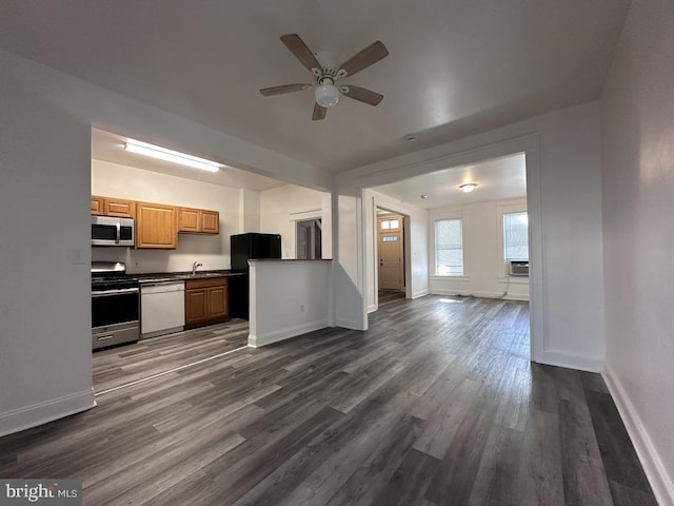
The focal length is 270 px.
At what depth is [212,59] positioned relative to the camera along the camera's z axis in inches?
78.1

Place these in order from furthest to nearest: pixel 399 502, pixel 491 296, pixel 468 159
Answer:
pixel 491 296, pixel 468 159, pixel 399 502

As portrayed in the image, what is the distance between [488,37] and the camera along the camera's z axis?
179 centimetres

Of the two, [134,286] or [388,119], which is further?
[134,286]

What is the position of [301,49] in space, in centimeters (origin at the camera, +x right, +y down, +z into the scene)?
(-21, -122, 164)

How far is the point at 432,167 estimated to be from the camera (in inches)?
142

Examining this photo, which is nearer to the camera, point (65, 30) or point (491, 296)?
point (65, 30)

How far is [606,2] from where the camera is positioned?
1562 mm

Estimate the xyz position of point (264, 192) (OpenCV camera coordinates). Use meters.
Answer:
(-1.69, -1.42, 6.41)

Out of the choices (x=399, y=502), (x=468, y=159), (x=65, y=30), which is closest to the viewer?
(x=399, y=502)

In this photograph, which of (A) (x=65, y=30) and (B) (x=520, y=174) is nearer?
(A) (x=65, y=30)

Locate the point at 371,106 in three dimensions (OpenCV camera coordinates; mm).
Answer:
(326, -1387, 2598)

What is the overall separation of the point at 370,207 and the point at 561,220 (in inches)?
131

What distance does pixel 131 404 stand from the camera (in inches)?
86.4

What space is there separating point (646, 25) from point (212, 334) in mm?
5166

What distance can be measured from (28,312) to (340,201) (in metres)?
3.77

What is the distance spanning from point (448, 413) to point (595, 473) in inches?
31.3

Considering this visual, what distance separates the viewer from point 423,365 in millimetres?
2924

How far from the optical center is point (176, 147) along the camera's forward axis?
2.74m

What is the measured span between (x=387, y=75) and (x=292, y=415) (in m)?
2.70

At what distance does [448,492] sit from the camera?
1.33 metres

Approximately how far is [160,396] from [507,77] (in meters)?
3.89

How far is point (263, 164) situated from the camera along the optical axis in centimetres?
355
